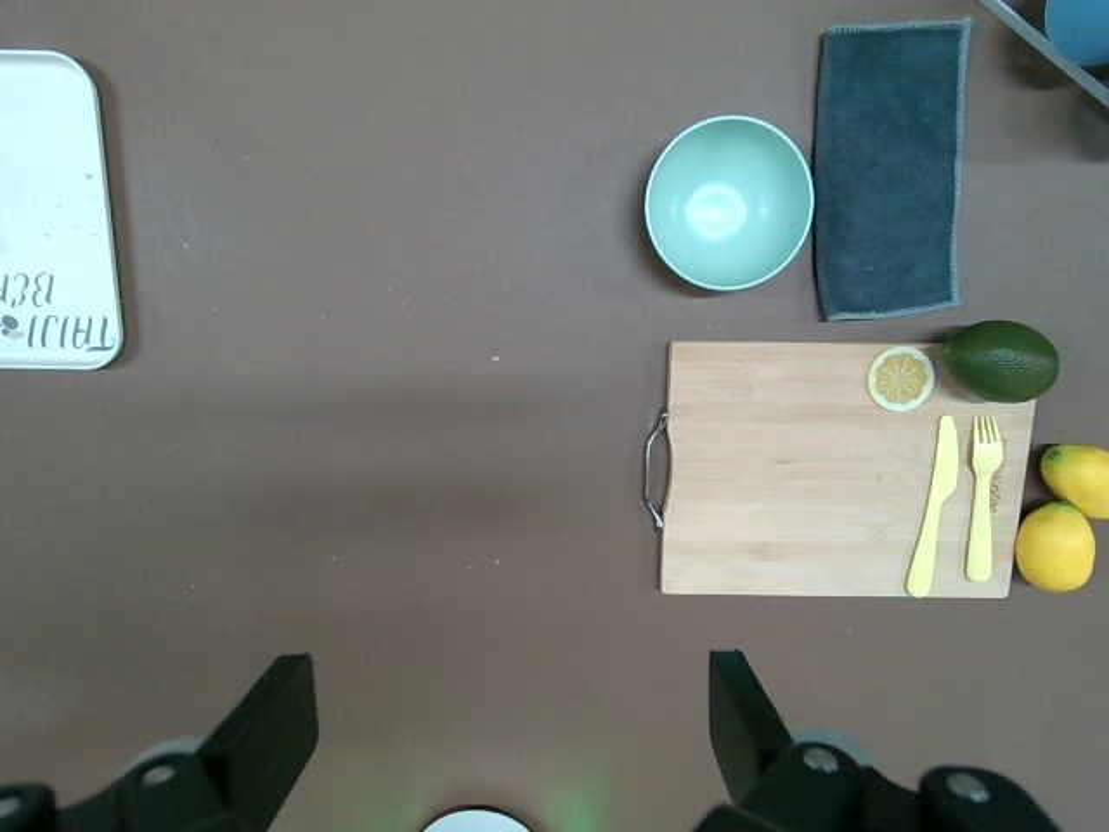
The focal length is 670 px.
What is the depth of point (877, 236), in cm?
57.6
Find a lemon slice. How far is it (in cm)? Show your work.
Pixel: (903, 373)
Opposite edges: (877, 402), (925, 354)
Size in the image = √((925 − 877)² + (402 − 354)²) = 68 px
Physical size ≈ 5.8 cm
Distance = focal length × physical size ÷ size in the image = 670 × 5.8 ÷ 68 = 57.1 cm
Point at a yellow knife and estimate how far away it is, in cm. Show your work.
Pixel: (945, 472)
Opposite edges: (918, 597), (954, 422)
Size in the image = √((954 − 918)² + (597 − 422)²) = 179 px
Physical size ≈ 16.7 cm
Distance = focal length × physical size ÷ size in the image = 670 × 16.7 ÷ 179 = 62.5 cm
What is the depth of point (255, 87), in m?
0.565
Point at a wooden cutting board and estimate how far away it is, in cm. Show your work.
Pixel: (799, 481)
Opposite edges: (671, 467), (1024, 472)
Size in the image = √((1024 − 671)² + (472 − 467)²) = 353 px
Physical size ≈ 32.3 cm
Distance = focal length × physical size ÷ size in the image = 670 × 32.3 ÷ 353 = 61.3 cm
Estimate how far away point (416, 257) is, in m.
0.589
